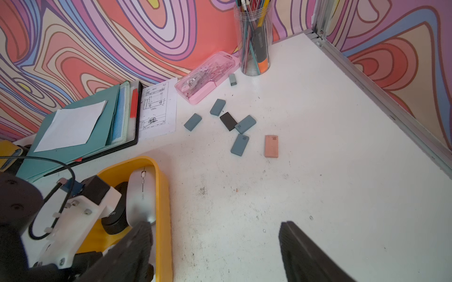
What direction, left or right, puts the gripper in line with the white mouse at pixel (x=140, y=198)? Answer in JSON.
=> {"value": "left"}
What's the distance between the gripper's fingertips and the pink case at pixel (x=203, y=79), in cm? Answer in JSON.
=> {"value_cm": 44.9}
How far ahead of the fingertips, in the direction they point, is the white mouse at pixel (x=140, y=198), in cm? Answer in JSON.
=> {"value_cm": 14.9}
